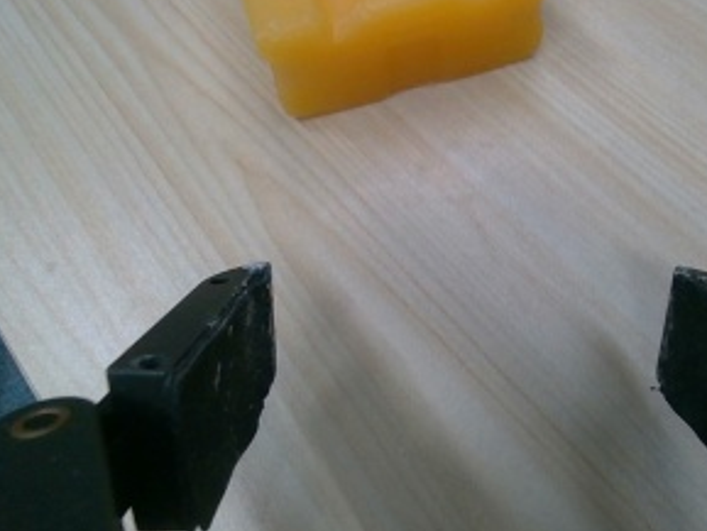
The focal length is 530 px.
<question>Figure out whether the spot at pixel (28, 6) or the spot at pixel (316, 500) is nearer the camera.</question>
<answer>the spot at pixel (316, 500)</answer>
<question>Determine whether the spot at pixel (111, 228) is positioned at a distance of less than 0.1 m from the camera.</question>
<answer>no</answer>
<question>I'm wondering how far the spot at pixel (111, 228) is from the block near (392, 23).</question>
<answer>0.085 m</answer>
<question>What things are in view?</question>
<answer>Gripper fingers, a yellow-orange blocky object, a wood-grain surface</answer>
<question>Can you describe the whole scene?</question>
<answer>Two black gripper fingers reach in from the left and right over a pale surface with a wood grain. A yellow-orange, blocky object sits at the top of the view, partly cut off by the edge. A small patch of dark blue shows at the left edge.</answer>
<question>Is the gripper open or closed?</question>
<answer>Open</answer>
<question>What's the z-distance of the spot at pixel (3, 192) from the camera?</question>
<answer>0.150 m</answer>
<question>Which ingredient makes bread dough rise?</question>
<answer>Yeast</answer>
